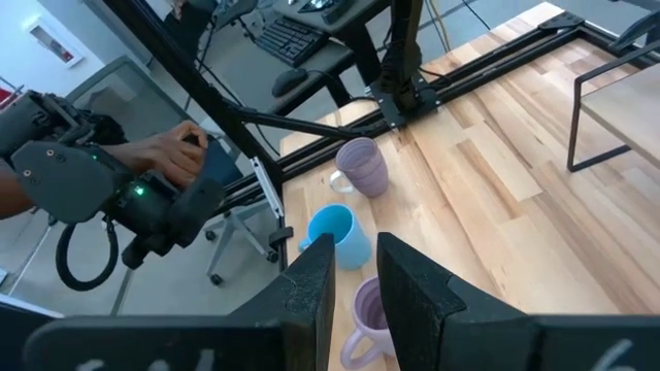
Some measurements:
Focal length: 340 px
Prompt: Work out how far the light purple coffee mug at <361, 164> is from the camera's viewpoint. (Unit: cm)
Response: 65.7 cm

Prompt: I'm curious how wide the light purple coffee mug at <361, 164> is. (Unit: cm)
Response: 10.1 cm

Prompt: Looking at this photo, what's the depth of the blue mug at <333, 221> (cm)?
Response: 59.4 cm

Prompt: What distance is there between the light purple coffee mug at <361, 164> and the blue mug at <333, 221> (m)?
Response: 0.134 m

